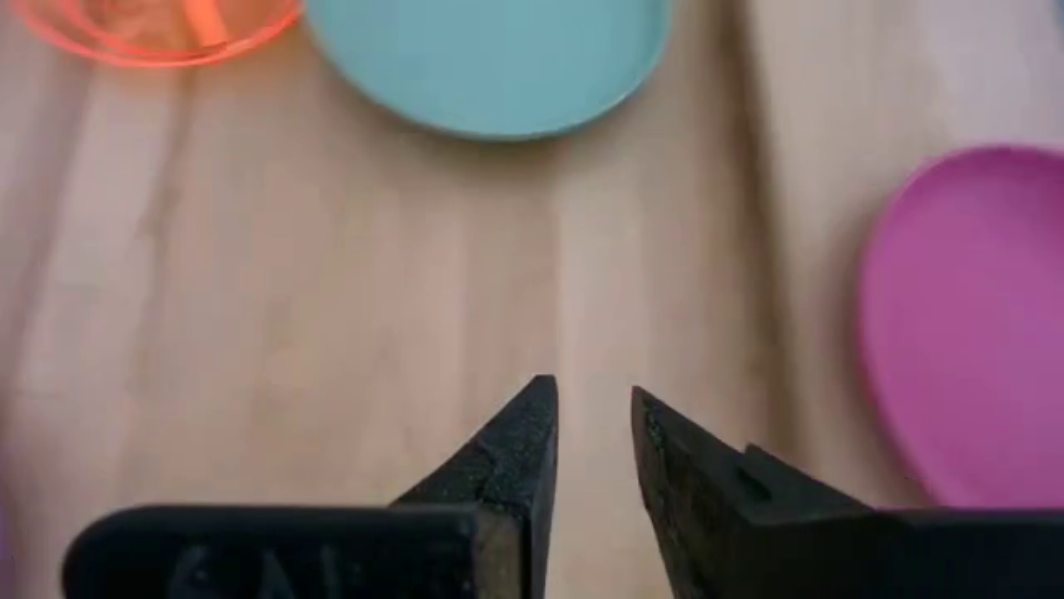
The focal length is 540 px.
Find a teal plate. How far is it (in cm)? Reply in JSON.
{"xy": [496, 69], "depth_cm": 29.6}
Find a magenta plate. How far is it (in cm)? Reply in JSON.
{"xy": [961, 275], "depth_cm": 25.0}
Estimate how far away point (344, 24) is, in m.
0.271
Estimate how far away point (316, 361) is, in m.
0.243
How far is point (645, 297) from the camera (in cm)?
27.7
